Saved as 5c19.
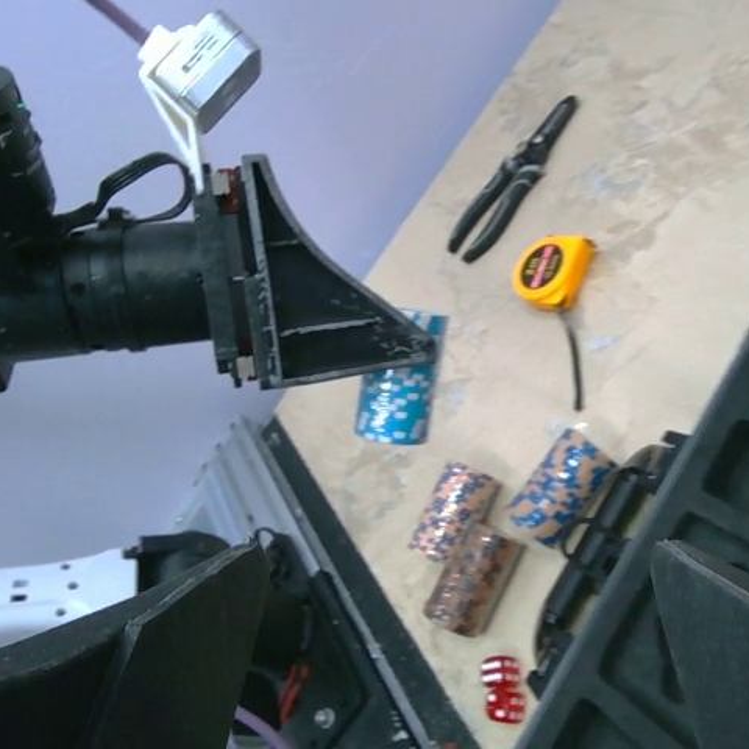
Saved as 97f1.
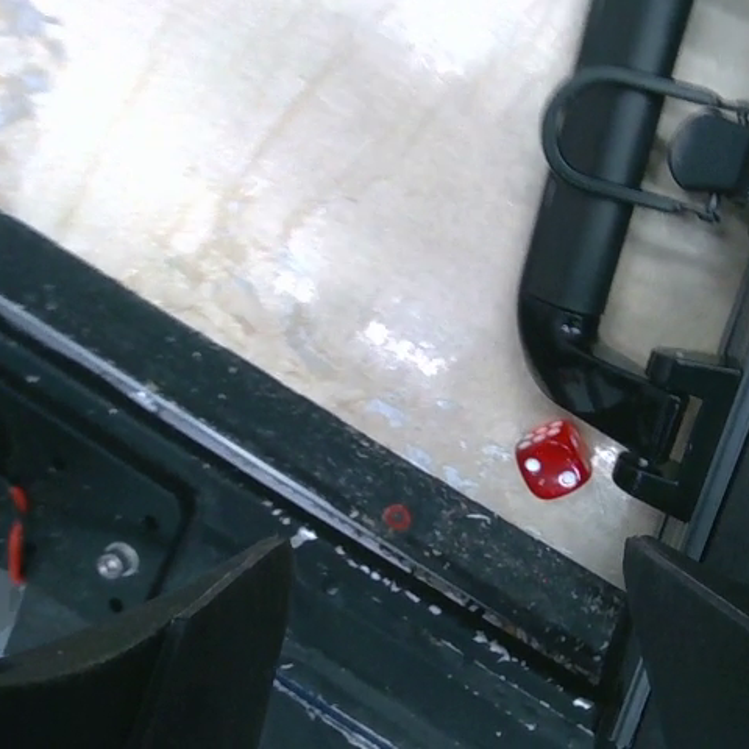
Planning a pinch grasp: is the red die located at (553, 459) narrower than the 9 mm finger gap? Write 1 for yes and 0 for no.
0
